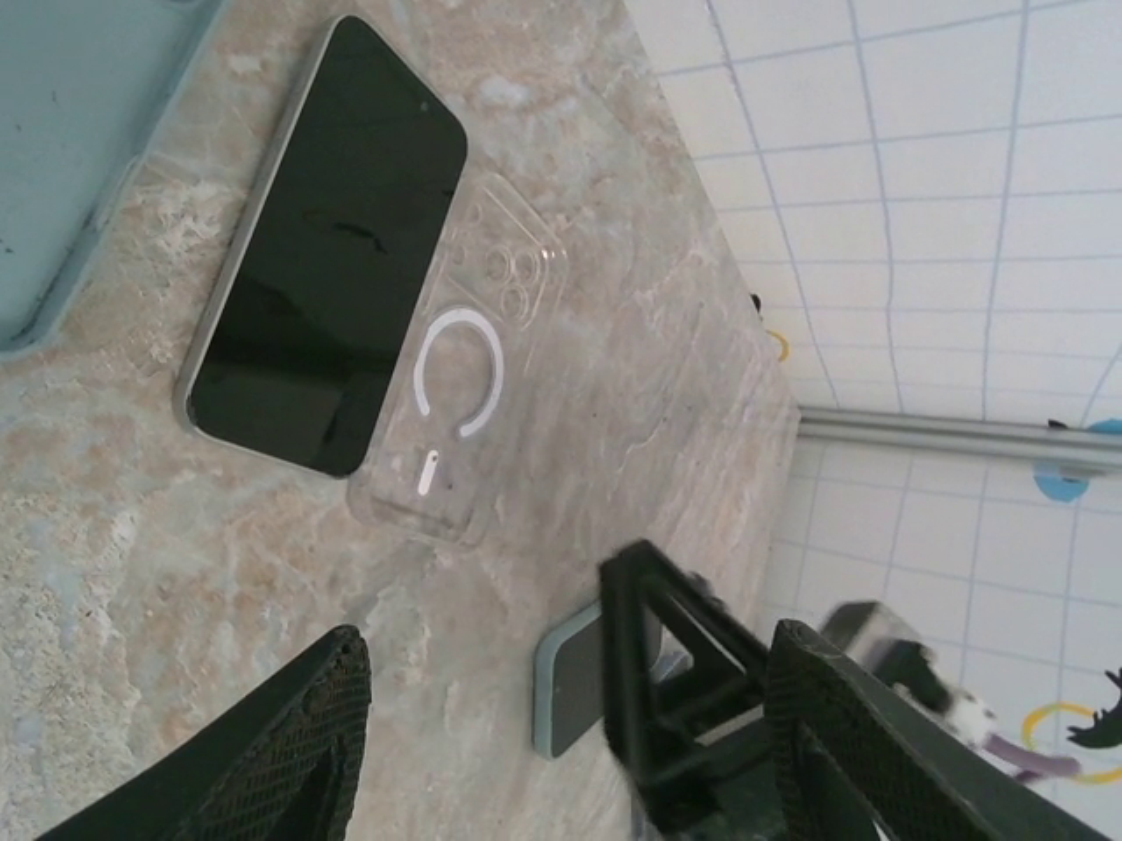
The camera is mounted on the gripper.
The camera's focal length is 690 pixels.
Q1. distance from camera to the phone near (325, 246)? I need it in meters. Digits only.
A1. 0.225

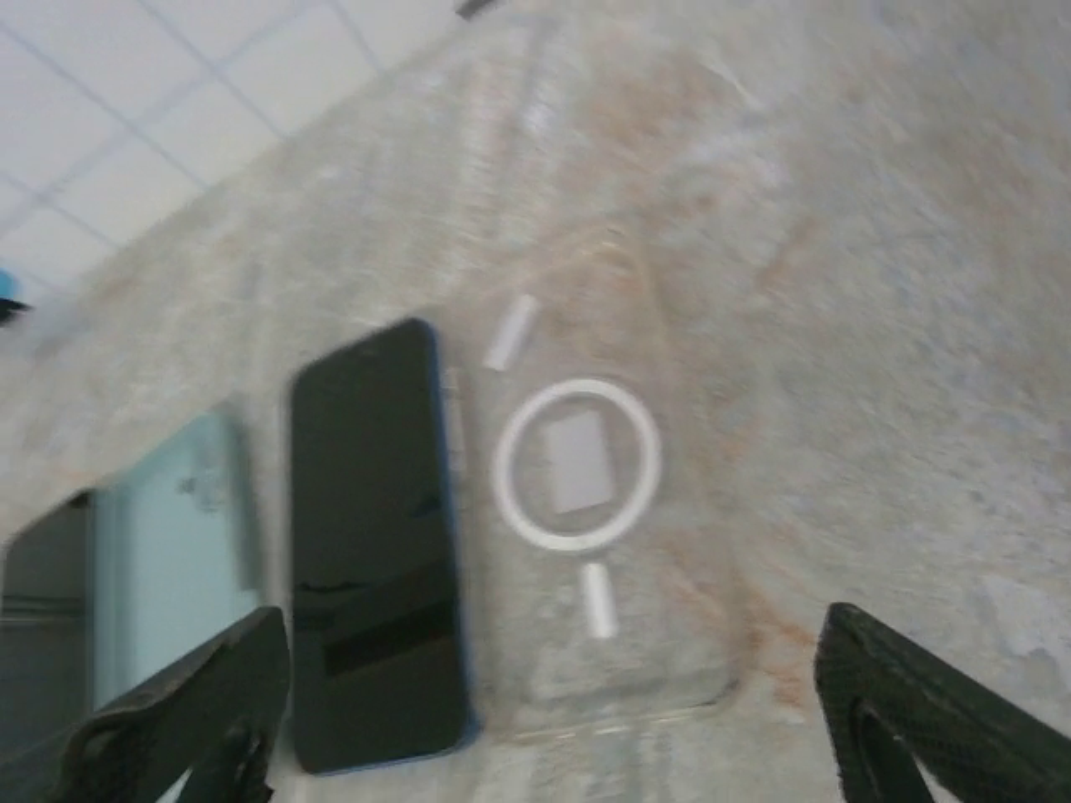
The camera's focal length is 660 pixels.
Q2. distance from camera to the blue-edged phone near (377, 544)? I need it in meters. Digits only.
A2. 0.217

